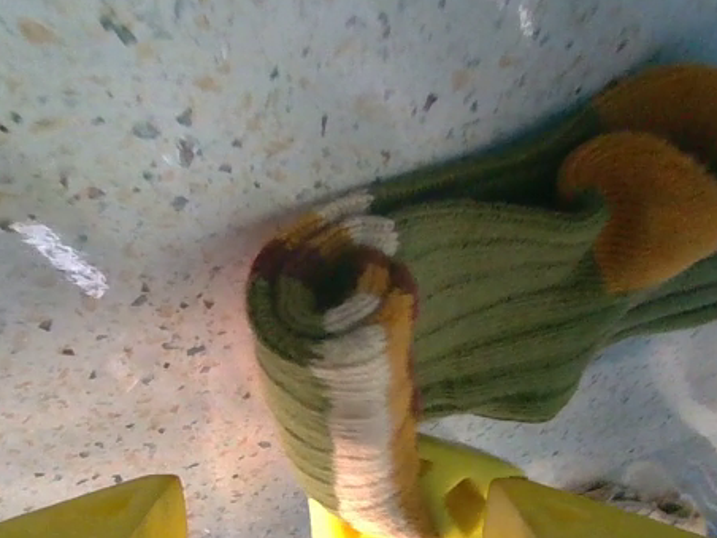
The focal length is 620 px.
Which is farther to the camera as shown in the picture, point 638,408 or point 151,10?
point 638,408

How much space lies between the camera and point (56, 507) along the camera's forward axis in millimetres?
75

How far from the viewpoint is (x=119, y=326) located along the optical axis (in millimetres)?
115

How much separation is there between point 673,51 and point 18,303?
138 mm

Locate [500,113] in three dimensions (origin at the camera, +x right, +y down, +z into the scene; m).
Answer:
(0.028, -0.030, 0.123)

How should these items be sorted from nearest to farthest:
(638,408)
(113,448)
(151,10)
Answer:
(151,10)
(113,448)
(638,408)

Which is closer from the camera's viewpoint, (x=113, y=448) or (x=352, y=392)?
(x=352, y=392)

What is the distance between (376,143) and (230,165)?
2.8 cm

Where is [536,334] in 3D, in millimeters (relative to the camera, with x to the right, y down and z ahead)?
(46, 17, 160)

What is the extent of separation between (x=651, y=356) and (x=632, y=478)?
144mm

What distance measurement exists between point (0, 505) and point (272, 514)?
0.084 meters

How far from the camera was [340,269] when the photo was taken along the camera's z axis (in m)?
0.107

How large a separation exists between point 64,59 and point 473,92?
70 mm

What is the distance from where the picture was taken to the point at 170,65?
88 mm

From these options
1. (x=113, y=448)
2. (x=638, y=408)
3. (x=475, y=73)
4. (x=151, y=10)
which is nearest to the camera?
(x=151, y=10)

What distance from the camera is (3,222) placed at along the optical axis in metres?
0.091

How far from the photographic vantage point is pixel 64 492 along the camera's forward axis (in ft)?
0.463

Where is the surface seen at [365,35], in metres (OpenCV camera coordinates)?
(0.001, -0.037, 0.099)

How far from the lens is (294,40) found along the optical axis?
3.70 inches

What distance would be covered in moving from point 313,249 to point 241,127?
0.024m

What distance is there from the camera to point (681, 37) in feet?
0.430

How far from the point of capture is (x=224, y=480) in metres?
0.167

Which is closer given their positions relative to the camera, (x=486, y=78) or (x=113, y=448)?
(x=486, y=78)
